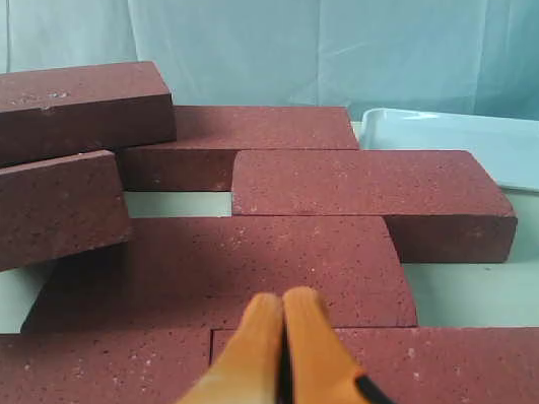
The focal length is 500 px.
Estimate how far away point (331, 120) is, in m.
0.57
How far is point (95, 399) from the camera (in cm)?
25.1
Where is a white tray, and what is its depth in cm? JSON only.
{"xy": [526, 154], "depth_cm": 61.1}
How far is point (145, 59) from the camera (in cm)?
66.1
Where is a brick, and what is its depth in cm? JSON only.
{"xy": [447, 213], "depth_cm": 40.7}
